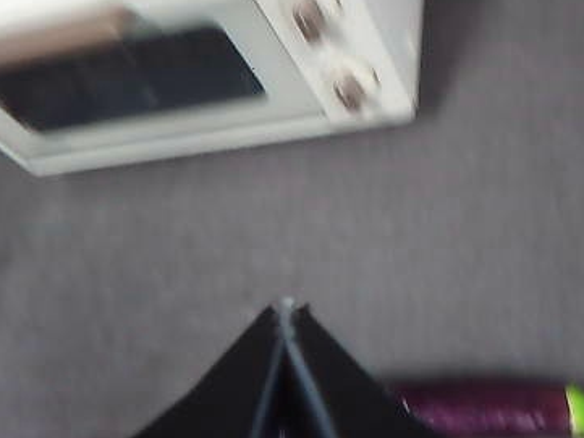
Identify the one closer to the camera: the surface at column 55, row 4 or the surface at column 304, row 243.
The surface at column 55, row 4.

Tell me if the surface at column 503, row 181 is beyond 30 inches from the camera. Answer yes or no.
No.

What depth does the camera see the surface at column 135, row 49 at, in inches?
Approximately 19.7 inches.

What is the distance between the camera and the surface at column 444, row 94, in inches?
Approximately 22.0 inches.

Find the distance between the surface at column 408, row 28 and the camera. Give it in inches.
Approximately 21.0 inches.

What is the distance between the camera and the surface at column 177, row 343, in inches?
Approximately 21.3 inches.

